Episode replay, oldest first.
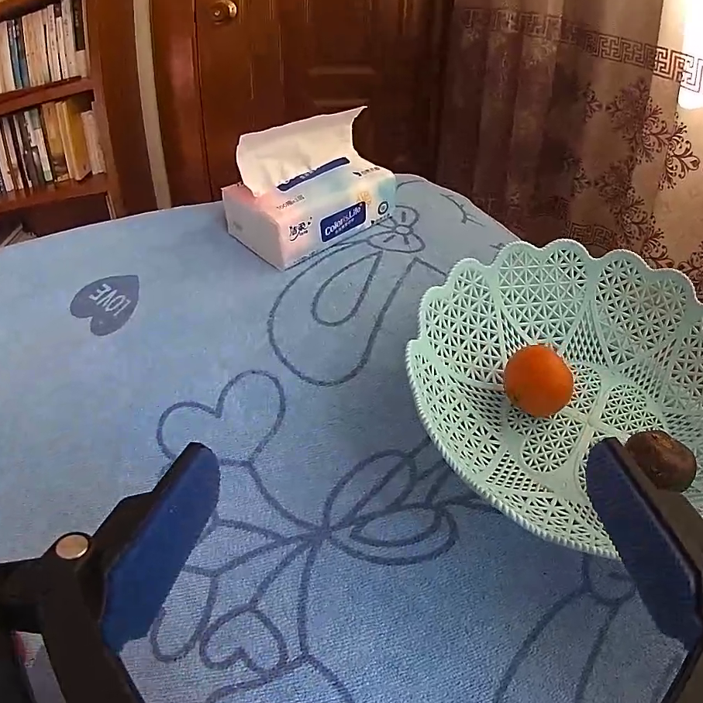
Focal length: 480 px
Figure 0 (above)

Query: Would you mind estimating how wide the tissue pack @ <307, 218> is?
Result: 13.4 centimetres
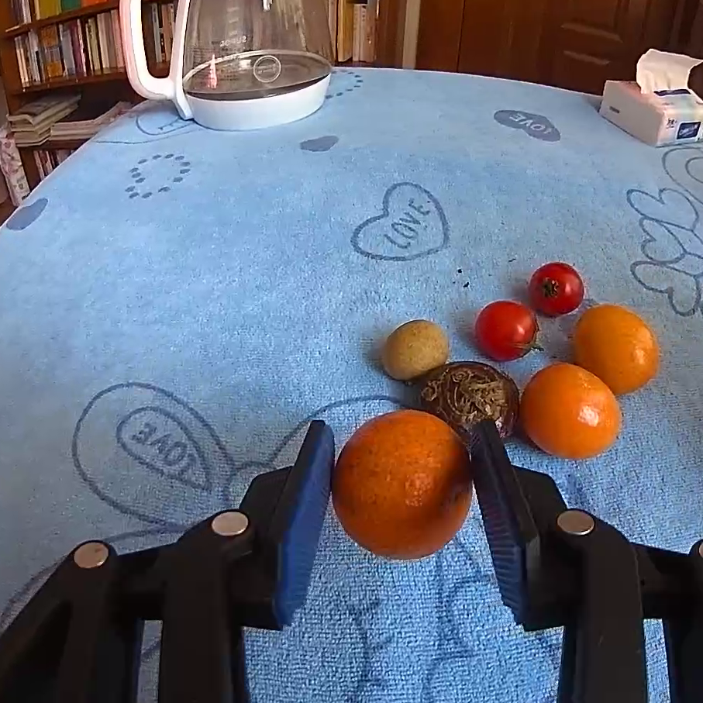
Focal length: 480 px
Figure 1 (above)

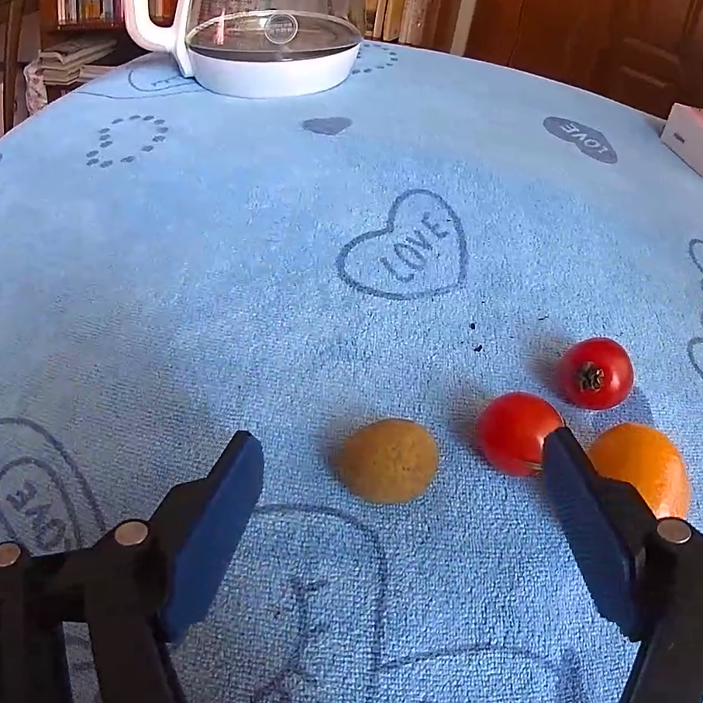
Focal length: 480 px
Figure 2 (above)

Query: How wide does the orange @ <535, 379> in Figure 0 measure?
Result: 3.6 centimetres
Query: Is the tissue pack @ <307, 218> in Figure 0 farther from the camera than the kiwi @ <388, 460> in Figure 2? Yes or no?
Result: Yes
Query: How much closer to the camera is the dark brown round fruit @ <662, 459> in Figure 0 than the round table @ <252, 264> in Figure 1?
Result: 5.2 centimetres
